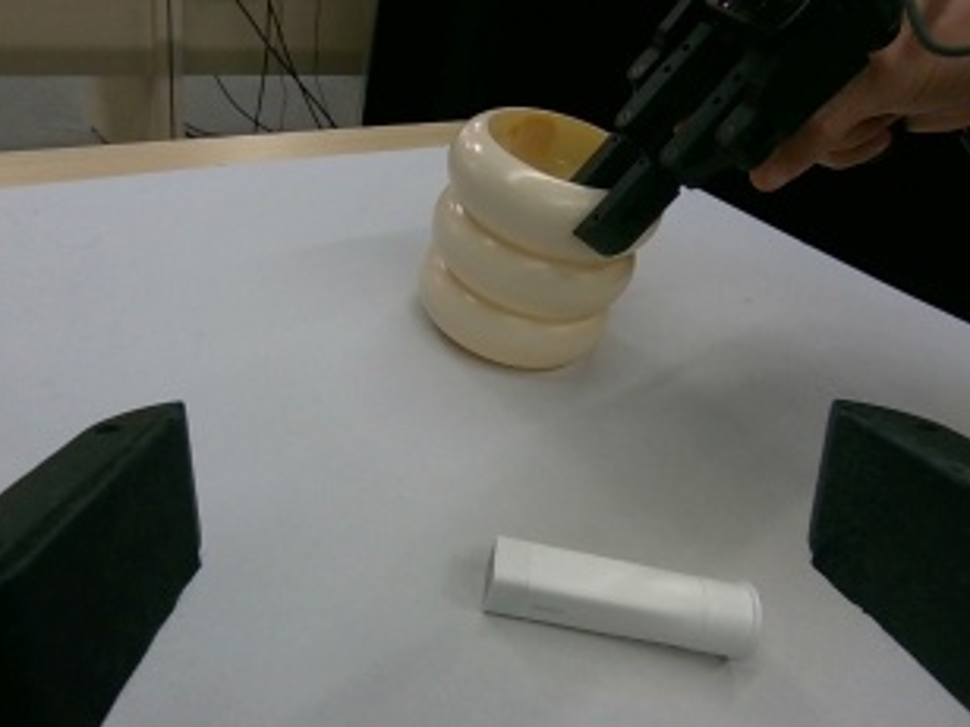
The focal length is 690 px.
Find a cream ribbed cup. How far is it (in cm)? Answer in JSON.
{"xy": [514, 284], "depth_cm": 31.1}
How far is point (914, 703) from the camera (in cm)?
24.0
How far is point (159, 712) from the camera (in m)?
0.187
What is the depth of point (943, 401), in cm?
41.7
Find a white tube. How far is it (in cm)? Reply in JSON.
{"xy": [625, 599], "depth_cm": 22.4}
